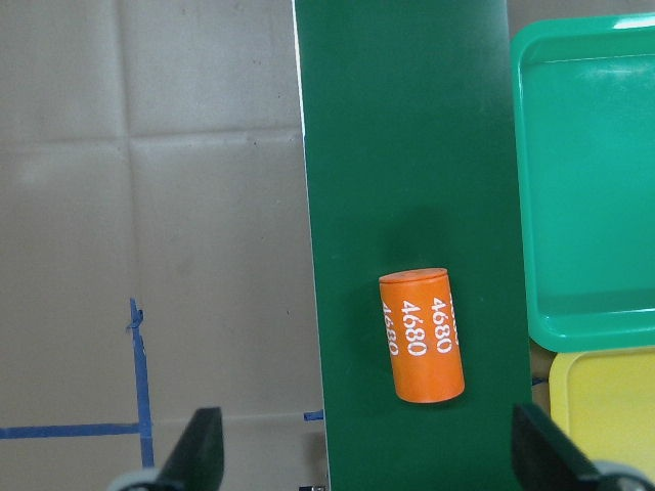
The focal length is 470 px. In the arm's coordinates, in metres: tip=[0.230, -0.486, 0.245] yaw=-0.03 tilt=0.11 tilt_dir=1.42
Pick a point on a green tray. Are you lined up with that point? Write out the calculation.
Green tray: pixel (583, 72)
Spot straight below the gripper: (344, 332)
Gap right in the image ≈ 0.207 m
Gap up in the image ≈ 0.205 m
Image right, in the arm's axes = (cos(yaw), sin(yaw)) = (cos(-0.03), sin(-0.03)) = (1.000, -0.030)
Image up, in the arm's axes = (-sin(yaw), cos(yaw)) = (0.030, 1.000)
Move = gap right · image right + gap up · image up = 0.207 · (1.000, -0.030) + 0.205 · (0.030, 1.000) = (0.213, 0.199) m
New position = tip + move = (0.230, -0.486) + (0.213, 0.199) = (0.443, -0.287) m
Distance to move = √(0.213² + 0.199²) = 0.291 m
Lined up (within 0.02 m)? 0.291 ≥ 0.02, so no
